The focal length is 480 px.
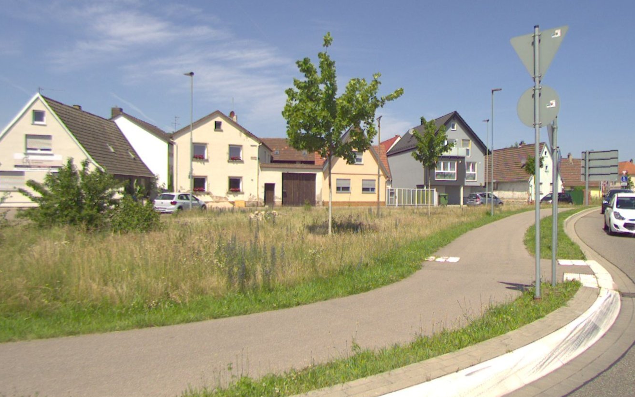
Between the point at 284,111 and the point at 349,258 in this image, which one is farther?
the point at 284,111

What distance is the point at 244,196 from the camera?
42.6 metres

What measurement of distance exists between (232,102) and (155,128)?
684 inches

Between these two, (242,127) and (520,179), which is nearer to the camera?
(242,127)

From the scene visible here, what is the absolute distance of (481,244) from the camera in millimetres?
15551

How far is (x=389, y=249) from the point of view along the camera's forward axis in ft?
40.1

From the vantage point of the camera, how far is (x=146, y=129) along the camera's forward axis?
49655 millimetres

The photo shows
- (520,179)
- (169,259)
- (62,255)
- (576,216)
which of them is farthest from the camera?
(520,179)

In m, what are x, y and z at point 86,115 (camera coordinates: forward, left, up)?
(43.47, 20.39, 7.05)

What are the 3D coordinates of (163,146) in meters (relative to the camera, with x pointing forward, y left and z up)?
(49.71, 15.67, 5.15)

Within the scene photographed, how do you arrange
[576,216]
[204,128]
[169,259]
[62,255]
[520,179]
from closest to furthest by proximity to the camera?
[169,259] < [62,255] < [576,216] < [204,128] < [520,179]

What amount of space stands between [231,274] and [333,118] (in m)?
8.42

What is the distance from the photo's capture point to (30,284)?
654 cm

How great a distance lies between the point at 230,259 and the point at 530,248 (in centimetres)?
956

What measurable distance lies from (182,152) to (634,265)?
35.6 metres

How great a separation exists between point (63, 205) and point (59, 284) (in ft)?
27.8

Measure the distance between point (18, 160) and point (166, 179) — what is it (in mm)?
15105

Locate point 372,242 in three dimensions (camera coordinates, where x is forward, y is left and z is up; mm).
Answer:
(12033, -1419, -1074)

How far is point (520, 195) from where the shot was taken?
58259 millimetres

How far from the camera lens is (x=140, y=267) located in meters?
7.87

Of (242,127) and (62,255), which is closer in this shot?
(62,255)

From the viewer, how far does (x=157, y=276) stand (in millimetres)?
7527

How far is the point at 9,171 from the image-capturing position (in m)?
36.0
